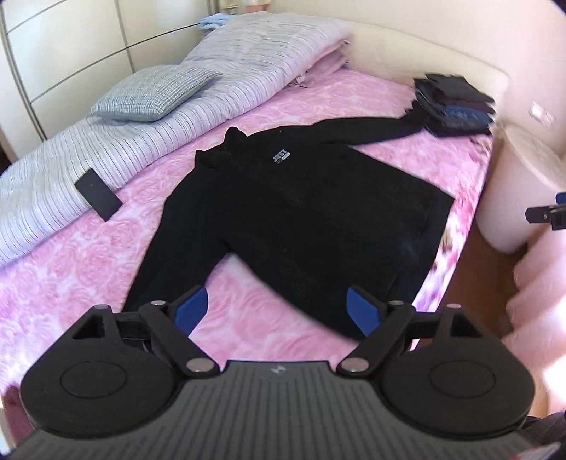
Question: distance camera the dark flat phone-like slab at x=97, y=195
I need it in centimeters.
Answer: 61.8 centimeters

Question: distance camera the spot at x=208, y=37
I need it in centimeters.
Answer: 118.2 centimeters

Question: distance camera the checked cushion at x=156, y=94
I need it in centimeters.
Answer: 73.2 centimeters

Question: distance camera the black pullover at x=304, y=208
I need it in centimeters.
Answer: 58.7 centimeters

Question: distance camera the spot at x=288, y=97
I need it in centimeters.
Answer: 100.1 centimeters

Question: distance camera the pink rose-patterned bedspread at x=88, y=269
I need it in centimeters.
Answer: 52.3 centimeters

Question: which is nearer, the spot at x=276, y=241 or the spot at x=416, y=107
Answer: The spot at x=276, y=241

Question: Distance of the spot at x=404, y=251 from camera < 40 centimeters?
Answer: No

